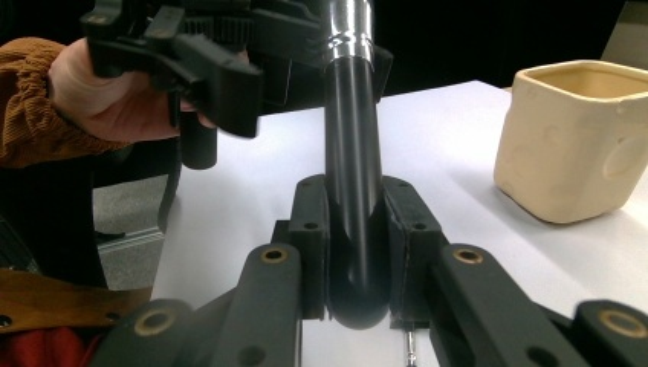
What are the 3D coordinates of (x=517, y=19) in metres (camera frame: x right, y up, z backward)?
(0.525, 0.444, -0.893)

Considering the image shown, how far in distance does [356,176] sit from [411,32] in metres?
0.827

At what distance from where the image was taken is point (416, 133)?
43.3 centimetres

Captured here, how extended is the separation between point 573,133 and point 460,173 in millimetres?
128

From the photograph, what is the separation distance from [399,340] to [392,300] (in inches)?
5.62

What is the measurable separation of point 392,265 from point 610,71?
11.85 inches

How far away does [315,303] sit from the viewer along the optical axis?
7.3 centimetres

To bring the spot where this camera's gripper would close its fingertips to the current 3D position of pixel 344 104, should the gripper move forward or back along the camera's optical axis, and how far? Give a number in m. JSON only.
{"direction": "back", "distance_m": 0.021}

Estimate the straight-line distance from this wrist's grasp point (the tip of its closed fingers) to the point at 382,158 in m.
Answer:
0.284

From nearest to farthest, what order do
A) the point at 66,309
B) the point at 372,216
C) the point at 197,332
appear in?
the point at 197,332 < the point at 372,216 < the point at 66,309

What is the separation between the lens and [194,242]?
0.290m

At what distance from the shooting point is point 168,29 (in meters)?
0.124

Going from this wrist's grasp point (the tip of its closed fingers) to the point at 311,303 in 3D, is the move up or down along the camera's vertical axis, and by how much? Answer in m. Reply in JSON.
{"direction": "down", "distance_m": 0.020}

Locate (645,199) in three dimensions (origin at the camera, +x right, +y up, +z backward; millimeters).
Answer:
(280, -14, -287)

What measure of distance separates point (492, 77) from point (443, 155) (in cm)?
72.7

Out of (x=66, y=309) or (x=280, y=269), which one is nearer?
(x=280, y=269)

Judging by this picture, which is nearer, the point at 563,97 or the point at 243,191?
the point at 563,97

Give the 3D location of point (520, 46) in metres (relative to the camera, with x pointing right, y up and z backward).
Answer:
(0.562, 0.389, -0.941)

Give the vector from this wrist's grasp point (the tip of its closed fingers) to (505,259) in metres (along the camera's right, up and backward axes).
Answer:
(0.127, -0.050, -0.134)

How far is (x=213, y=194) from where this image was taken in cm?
35.2

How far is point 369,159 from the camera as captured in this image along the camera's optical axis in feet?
0.290

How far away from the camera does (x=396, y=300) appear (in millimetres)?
77

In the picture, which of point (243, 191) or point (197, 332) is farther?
point (243, 191)

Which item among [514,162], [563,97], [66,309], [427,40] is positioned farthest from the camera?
[427,40]

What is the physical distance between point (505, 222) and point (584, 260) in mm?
59

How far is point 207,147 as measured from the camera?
23.8cm

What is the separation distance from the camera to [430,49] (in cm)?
84.1
